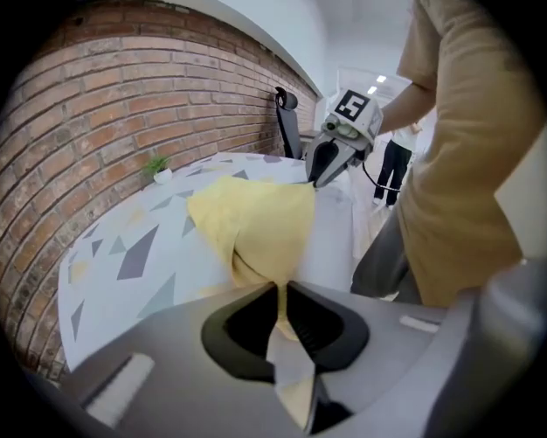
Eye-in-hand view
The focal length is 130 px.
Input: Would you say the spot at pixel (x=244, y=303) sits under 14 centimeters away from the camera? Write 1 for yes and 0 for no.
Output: 1
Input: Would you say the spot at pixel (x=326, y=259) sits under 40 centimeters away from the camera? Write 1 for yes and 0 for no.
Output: 1
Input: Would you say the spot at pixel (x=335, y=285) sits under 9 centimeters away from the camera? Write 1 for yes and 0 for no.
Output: 0
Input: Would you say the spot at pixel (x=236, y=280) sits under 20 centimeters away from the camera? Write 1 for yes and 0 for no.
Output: 1
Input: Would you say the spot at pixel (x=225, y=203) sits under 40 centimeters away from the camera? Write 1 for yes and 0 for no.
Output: 1
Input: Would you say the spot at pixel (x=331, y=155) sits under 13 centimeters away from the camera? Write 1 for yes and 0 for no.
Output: 0
